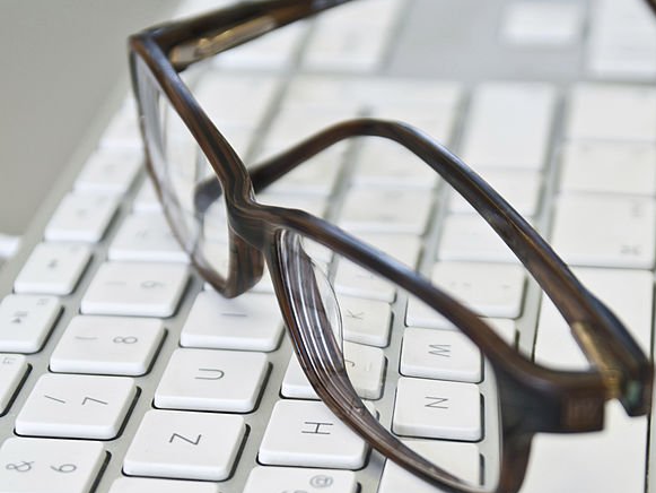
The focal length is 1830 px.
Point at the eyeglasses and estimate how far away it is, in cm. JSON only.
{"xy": [309, 273], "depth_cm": 25.9}
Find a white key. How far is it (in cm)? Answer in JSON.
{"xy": [584, 475], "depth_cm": 24.4}
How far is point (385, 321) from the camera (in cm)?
26.0
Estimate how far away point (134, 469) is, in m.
0.245
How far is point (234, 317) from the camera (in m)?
0.274
